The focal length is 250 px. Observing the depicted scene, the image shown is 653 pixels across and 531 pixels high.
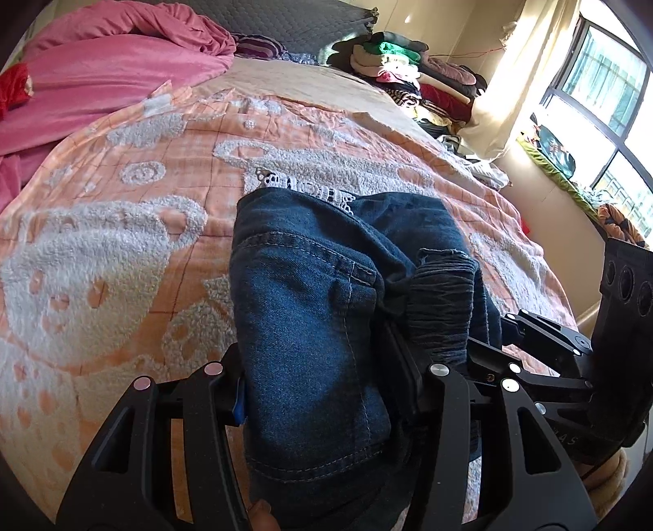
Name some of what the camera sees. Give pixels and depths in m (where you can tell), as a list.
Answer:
- peach bedspread (122, 229): 0.179 m
- window (605, 102)

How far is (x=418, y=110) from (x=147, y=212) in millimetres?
1715

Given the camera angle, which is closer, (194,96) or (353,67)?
(194,96)

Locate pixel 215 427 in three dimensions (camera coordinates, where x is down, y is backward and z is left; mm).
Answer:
(43, -50, 29)

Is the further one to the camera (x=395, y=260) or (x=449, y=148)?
(x=449, y=148)

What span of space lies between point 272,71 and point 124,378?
119.1 centimetres

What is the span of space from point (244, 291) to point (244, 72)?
3.441 ft

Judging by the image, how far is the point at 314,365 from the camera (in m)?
0.09

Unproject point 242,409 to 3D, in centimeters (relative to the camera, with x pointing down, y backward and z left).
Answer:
(4.7, -6.7, 2.7)

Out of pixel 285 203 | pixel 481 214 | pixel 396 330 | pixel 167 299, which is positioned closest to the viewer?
pixel 396 330

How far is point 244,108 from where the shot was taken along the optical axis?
1.433 ft

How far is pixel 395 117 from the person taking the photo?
31.62 inches

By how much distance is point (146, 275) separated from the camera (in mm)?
170

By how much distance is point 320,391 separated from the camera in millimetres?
82

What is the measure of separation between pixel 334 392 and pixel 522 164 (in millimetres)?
2004

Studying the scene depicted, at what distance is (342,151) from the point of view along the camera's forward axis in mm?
412

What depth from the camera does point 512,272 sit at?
0.33 m

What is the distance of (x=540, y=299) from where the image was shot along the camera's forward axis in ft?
1.13
